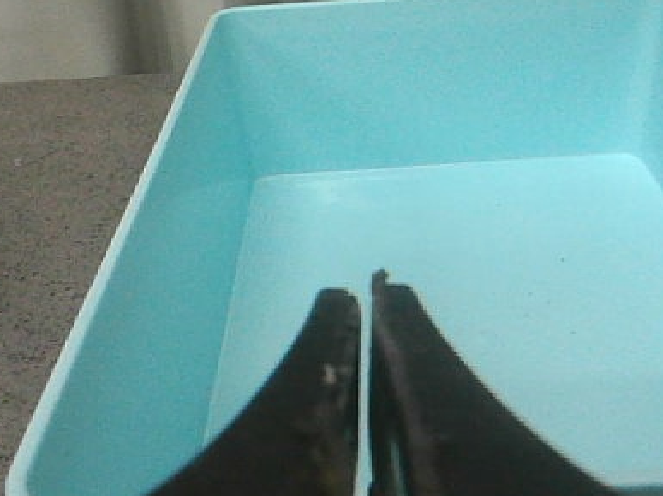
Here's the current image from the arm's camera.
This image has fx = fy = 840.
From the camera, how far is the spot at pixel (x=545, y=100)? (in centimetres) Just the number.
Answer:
44.5
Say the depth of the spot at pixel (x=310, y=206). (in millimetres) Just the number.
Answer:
444
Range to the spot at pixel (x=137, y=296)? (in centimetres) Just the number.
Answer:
26.1
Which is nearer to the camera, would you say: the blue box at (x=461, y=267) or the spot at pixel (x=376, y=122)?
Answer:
blue box at (x=461, y=267)
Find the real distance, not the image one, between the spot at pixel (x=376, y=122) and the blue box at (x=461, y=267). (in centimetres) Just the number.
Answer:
10.6
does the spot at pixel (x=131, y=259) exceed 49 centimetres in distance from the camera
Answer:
no
